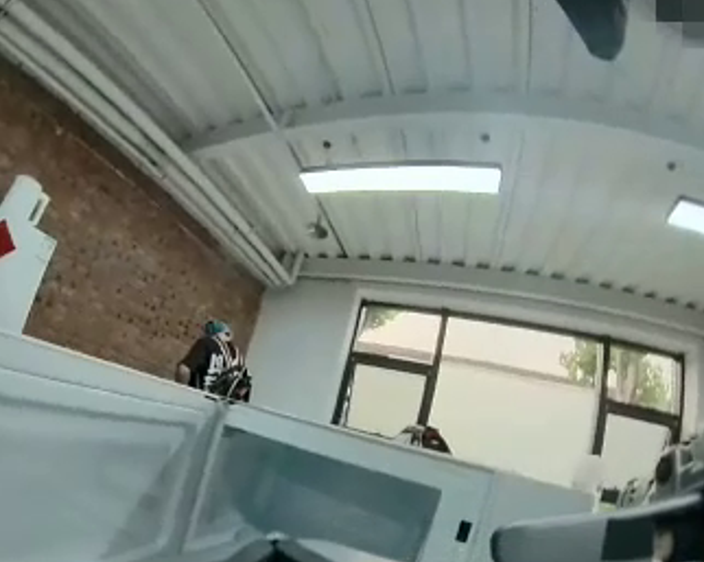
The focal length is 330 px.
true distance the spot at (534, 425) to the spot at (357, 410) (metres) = 1.630
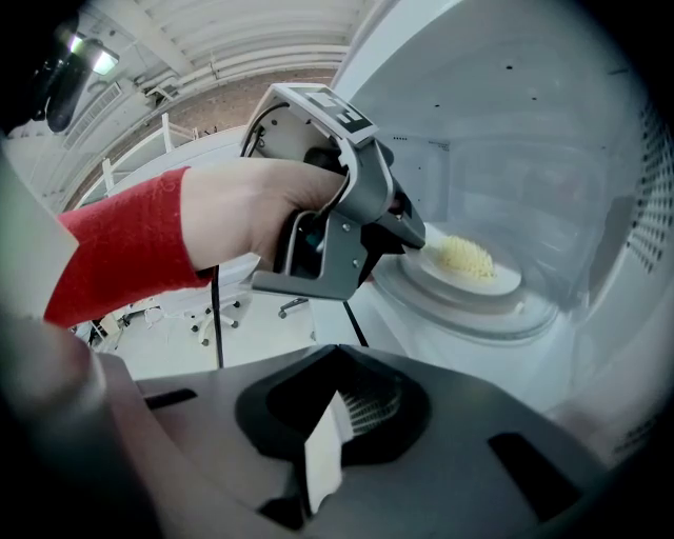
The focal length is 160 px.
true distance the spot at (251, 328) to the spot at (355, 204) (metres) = 1.287
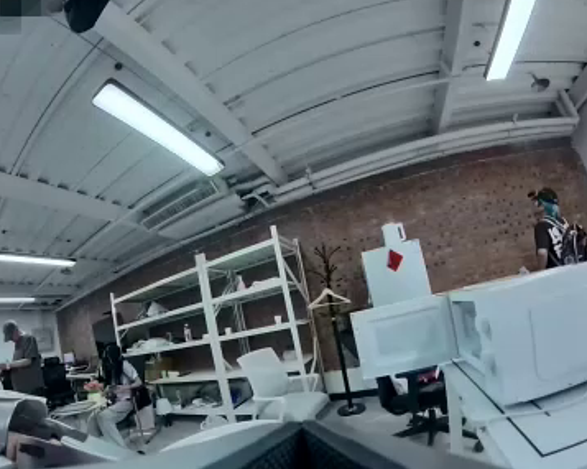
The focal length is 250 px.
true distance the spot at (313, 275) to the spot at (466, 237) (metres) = 1.636
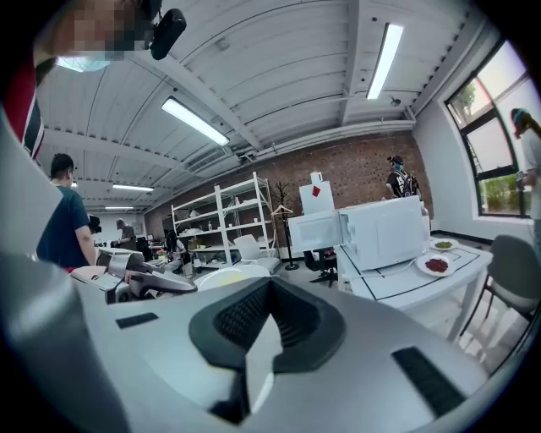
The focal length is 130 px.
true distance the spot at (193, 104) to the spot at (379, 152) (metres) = 3.259
